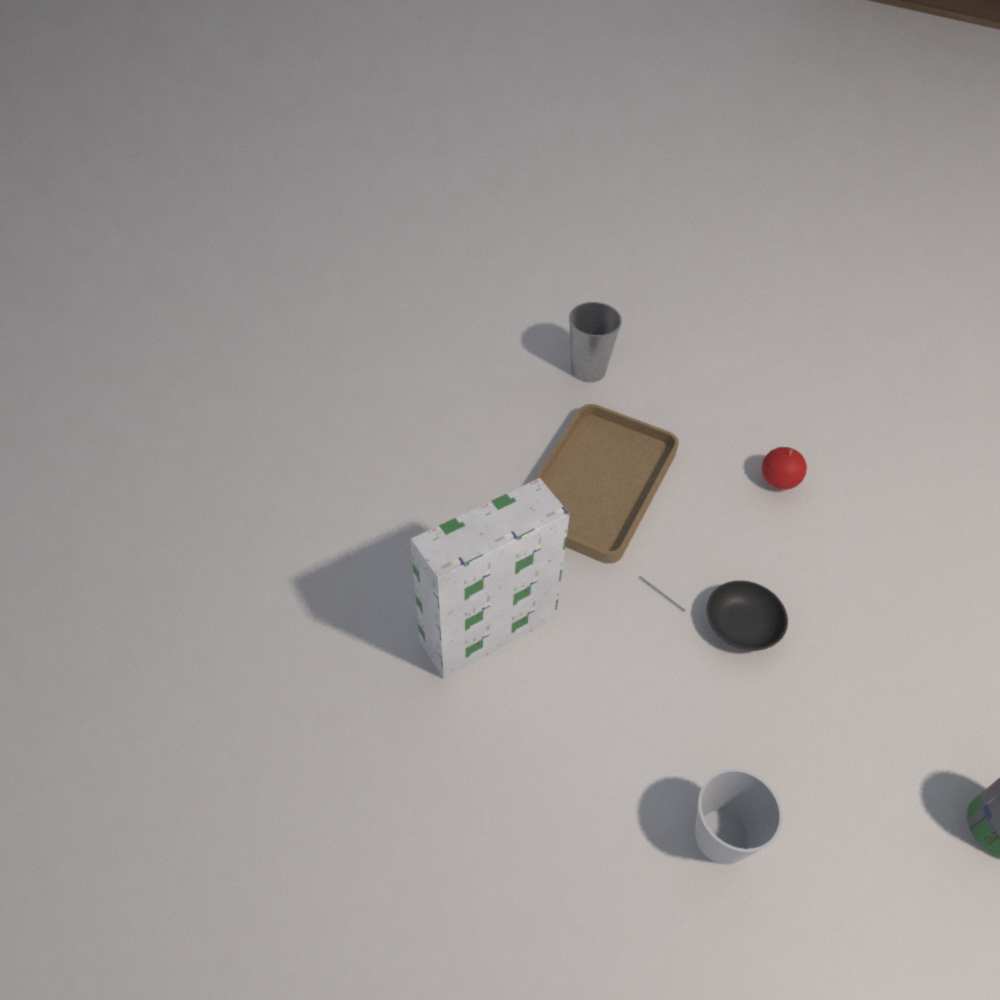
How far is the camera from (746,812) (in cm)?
96.0

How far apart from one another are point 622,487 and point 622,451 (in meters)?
0.068

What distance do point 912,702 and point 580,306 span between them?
711mm

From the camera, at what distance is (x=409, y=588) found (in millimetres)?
1155

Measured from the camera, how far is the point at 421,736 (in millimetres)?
1030

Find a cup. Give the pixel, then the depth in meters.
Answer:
(592, 347), 1.330 meters

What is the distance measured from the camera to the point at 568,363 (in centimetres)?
142.5

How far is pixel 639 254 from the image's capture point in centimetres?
160.7

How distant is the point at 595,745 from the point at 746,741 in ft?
0.576

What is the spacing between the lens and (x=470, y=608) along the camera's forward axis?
987 mm

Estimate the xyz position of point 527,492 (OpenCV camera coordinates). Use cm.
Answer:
(3.0, -0.8, 97.7)

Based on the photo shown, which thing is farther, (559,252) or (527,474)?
(559,252)

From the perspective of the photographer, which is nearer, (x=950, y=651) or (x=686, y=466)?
(x=950, y=651)

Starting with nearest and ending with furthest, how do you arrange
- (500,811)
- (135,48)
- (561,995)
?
(561,995), (500,811), (135,48)

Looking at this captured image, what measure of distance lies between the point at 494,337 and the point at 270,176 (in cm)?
63.2

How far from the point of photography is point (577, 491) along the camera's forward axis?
4.126ft

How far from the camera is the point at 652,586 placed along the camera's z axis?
1161 millimetres

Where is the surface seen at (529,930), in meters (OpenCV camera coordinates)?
(0.030, 0.435, 0.904)
